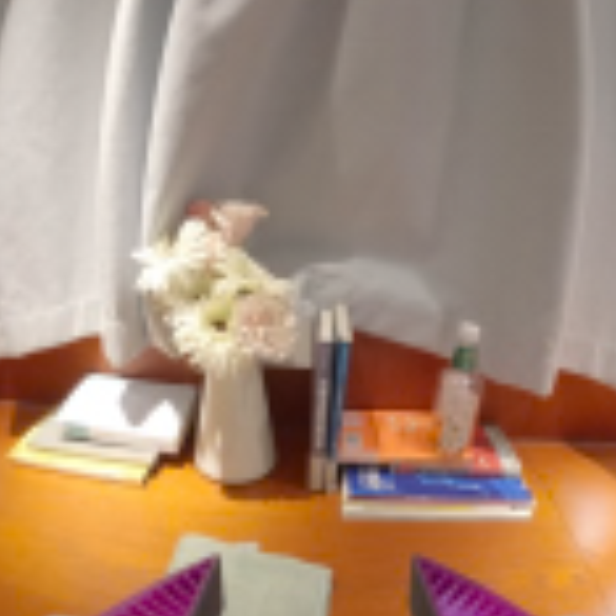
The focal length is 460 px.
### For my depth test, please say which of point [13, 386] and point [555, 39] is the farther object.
Looks like point [13, 386].

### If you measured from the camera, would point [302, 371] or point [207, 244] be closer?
Point [207, 244] is nearer the lens.

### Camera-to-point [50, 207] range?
65.9 cm, roughly.

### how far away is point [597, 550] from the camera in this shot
Looks like 50.0 cm.

